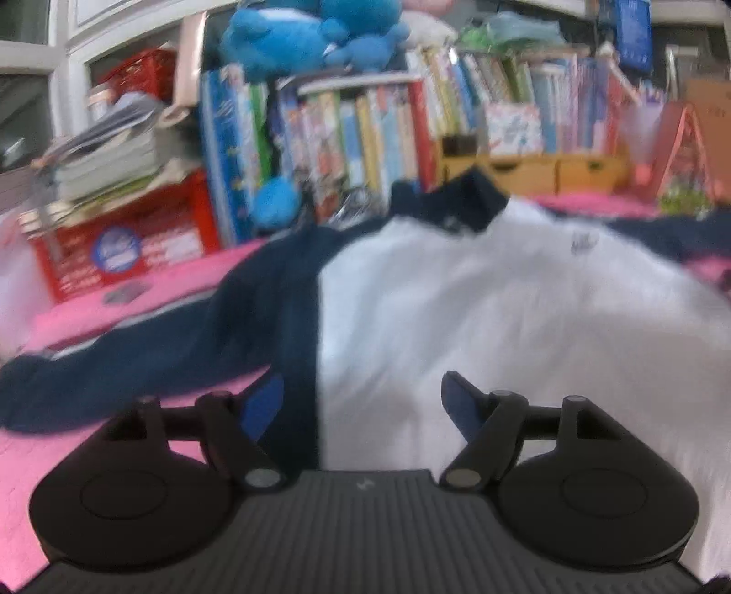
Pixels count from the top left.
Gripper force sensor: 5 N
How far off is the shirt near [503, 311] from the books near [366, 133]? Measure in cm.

39.4

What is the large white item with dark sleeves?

A long-sleeved shirt

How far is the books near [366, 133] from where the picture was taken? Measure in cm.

50.7

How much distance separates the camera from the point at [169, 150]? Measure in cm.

38.2

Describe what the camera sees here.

A white garment with dark navy sleeves is spread out on a pink surface, with the black gripper in front of it. Behind it are a row of upright books, a red basket holding a stack of papers, and blue plush toys up high. Part of a window shows on the left.

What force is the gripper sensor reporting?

The gripper force sensor reports 5 N.

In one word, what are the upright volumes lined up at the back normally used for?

Reading

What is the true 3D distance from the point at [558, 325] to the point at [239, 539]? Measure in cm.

23.9

